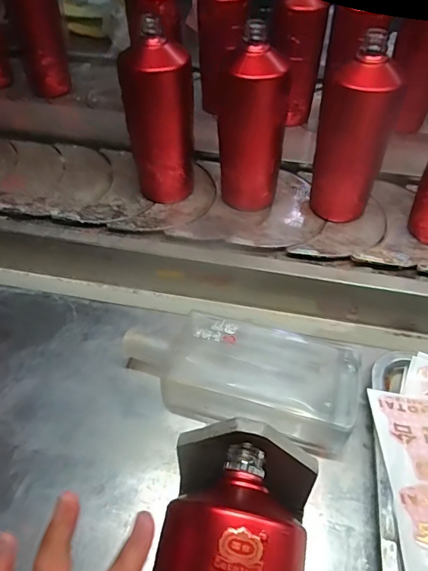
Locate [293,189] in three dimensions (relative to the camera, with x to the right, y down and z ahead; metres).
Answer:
(0.113, -0.137, 0.628)

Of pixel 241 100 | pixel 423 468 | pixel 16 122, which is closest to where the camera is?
pixel 423 468

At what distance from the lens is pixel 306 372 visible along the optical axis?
0.402 m

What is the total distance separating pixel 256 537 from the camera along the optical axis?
0.728 feet

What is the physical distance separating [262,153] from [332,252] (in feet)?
0.485

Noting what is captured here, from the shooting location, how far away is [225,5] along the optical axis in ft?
2.182

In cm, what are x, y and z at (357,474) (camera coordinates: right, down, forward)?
(12.6, 16.5, 38.5)

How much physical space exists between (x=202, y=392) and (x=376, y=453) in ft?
0.522

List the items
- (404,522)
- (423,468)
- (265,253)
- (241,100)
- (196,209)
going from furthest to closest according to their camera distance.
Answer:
(196,209), (265,253), (241,100), (423,468), (404,522)

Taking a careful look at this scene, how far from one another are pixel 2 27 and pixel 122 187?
49.2 centimetres

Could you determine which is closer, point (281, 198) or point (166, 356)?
point (166, 356)

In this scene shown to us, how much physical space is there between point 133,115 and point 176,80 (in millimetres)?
66

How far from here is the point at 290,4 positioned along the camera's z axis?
2.102 ft

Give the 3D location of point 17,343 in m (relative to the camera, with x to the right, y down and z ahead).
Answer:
(-0.215, 0.064, 0.482)

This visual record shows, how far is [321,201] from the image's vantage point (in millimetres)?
579

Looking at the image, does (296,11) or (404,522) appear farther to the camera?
(296,11)

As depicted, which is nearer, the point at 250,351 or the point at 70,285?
the point at 250,351

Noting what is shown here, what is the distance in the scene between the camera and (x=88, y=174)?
65.3 centimetres

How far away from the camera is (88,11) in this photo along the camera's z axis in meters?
1.109

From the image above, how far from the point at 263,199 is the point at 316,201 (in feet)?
0.233

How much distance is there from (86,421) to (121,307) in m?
0.146

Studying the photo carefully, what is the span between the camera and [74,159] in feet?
2.251

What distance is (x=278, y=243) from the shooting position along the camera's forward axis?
0.549 m
